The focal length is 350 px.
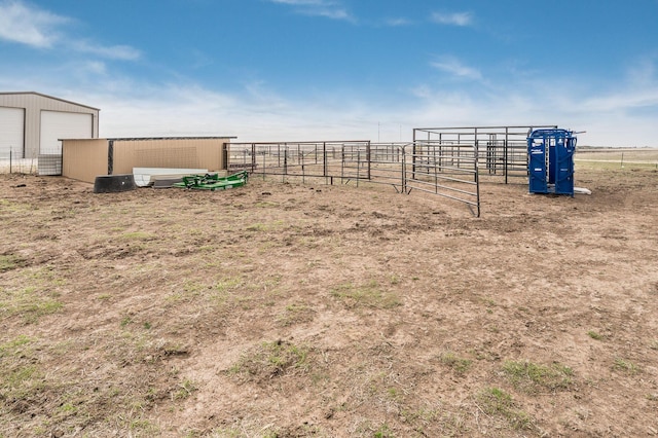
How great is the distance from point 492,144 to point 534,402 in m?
16.7

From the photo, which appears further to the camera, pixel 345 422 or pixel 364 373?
pixel 364 373

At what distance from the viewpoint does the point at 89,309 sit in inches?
130

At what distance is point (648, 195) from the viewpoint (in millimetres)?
10992

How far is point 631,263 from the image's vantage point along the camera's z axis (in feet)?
15.4

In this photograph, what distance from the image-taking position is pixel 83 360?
2.51 metres

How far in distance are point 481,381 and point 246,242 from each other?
423cm

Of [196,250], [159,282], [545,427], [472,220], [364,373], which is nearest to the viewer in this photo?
[545,427]

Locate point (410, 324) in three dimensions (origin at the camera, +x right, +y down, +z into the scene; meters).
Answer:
(0.70, 0.91, 3.06)

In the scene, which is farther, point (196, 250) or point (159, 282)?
point (196, 250)

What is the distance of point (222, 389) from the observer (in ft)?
7.28

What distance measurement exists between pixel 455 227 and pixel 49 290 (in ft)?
20.4

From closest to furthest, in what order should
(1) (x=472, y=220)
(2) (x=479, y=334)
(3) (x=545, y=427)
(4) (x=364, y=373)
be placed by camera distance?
(3) (x=545, y=427)
(4) (x=364, y=373)
(2) (x=479, y=334)
(1) (x=472, y=220)

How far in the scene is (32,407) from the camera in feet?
6.72

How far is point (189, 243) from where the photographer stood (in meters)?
5.65

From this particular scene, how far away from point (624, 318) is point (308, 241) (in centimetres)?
403

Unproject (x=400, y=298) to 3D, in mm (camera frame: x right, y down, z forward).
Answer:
(722, 805, 3586)

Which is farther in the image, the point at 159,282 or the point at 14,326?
the point at 159,282

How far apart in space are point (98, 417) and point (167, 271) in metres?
2.50

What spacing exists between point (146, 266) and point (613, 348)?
4867 mm

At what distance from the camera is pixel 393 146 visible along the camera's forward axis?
41.9ft

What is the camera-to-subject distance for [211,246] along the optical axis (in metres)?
5.48

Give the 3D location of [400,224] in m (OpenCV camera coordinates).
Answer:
(1.44, 0.11, 7.13)
